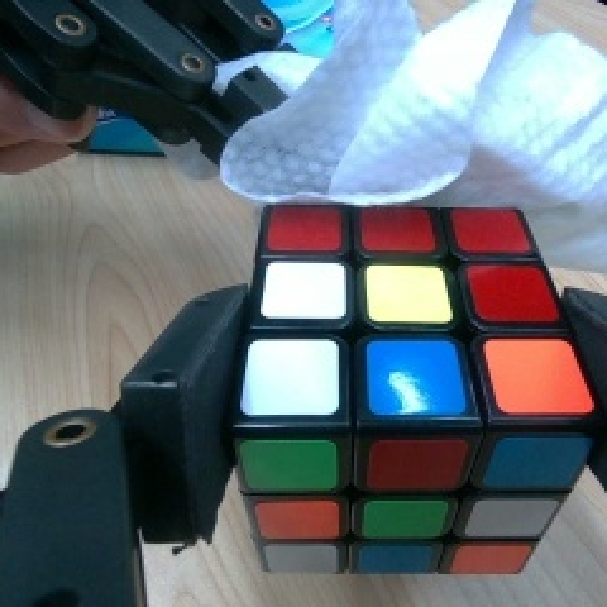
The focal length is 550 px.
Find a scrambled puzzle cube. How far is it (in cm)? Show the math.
Pixel: (418, 416)
Edges: (242, 387), (591, 393)
Apparent size = sqrt((591 - 242)^2 + (393 - 387)^2) = 349 px
Actual size: about 4.7 cm
Depth = focal length * actual size / apparent size = 550 * 4.7 / 349 = 7.4 cm
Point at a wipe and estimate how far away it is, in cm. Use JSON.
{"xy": [474, 115], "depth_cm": 10.8}
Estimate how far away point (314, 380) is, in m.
0.07
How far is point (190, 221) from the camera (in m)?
0.27
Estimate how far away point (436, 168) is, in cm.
10.8
